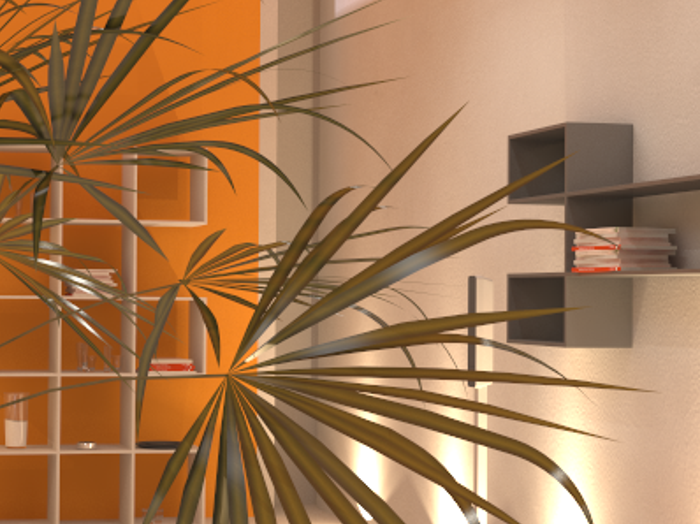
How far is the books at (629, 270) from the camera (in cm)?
523.9
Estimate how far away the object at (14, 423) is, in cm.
817.5
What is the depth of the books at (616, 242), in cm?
525.4
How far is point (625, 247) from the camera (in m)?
5.234
